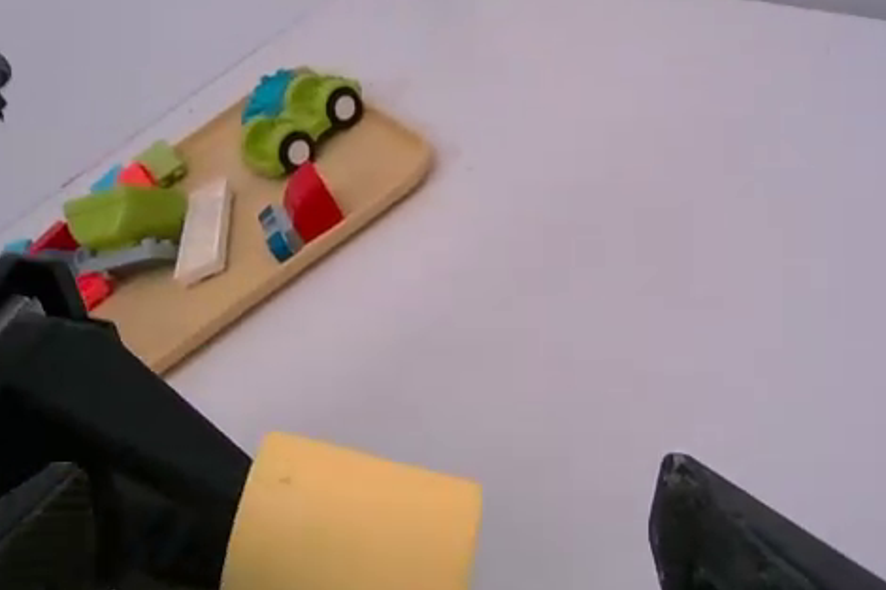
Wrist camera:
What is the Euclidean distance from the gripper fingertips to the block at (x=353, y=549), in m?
0.007m.
